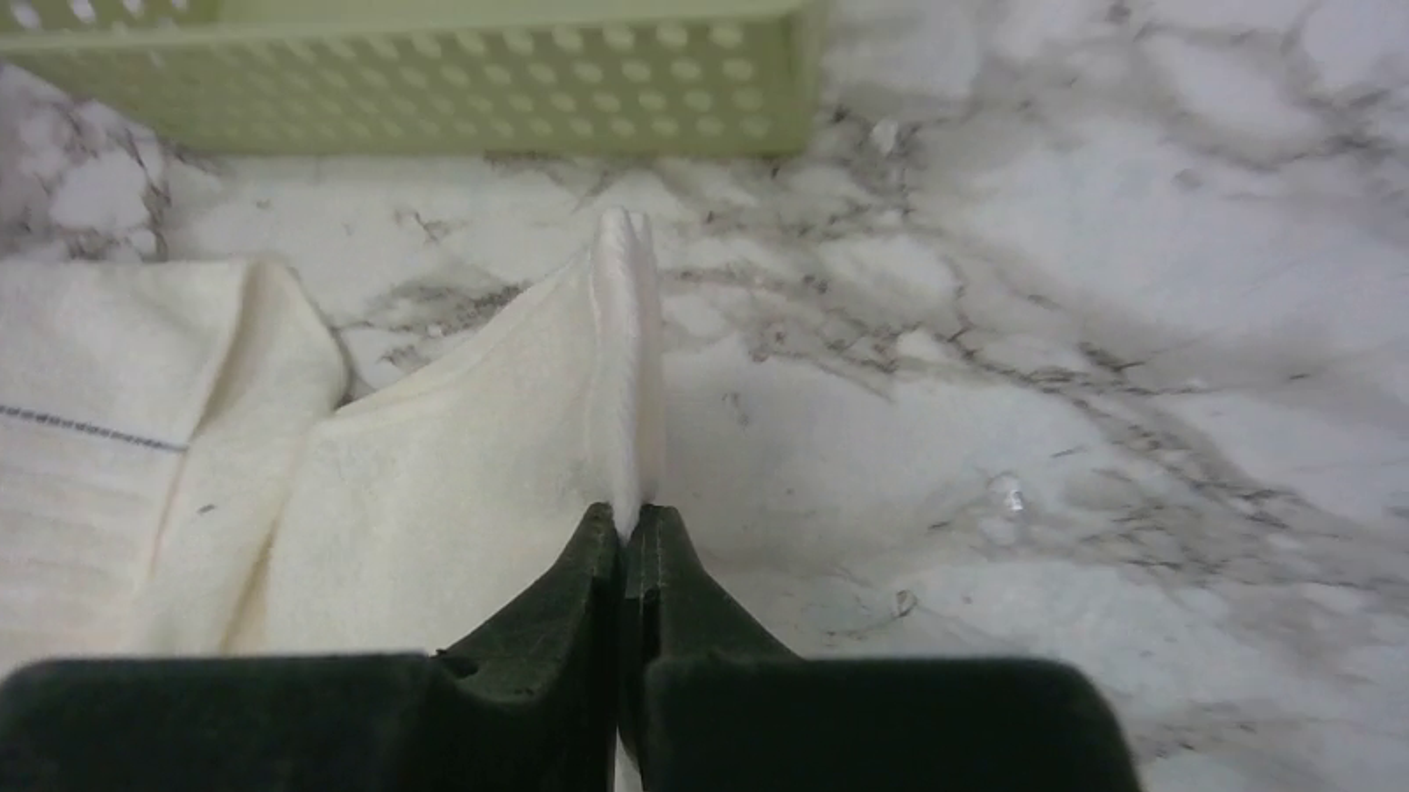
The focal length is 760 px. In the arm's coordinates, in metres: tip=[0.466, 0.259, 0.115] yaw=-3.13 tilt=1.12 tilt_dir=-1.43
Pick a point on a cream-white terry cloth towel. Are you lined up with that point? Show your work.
Cream-white terry cloth towel: at (129, 385)
Spot straight below the gripper: (725, 552)
Gap right in the image ≈ -0.216 m
Gap up in the image ≈ 0.065 m
Image right, in the arm's axes = (cos(yaw), sin(yaw)) = (cos(-3.13), sin(-3.13)) = (-1.000, -0.012)
Image up, in the arm's axes = (-sin(yaw), cos(yaw)) = (0.012, -1.000)
Move = gap right × image right + gap up × image up = -0.216 × (-1.000, -0.012) + 0.065 × (0.012, -1.000) = (0.217, -0.062) m
Target = tip + move = (0.466, 0.259) + (0.217, -0.062) = (0.683, 0.197) m
Distance to move = √(0.217² + (-0.062)²) = 0.226 m
Lined up (within 0.02 m)? 0.226 ≥ 0.02, so no
